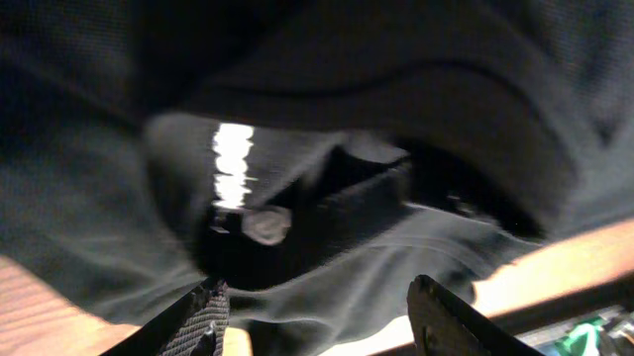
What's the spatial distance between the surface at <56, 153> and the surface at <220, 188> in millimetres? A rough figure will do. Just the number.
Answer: 46
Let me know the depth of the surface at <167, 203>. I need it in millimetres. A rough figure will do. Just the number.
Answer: 111
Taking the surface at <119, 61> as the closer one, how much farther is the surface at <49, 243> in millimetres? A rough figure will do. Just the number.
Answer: 31
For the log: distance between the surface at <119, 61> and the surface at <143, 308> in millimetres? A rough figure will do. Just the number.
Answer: 116
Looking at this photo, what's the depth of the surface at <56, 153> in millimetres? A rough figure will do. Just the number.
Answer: 88
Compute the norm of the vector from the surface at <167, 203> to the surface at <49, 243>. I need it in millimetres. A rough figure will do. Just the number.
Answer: 43
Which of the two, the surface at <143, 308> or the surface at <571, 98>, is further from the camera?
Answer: surface at <143, 308>
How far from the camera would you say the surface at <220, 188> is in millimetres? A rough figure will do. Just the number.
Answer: 112
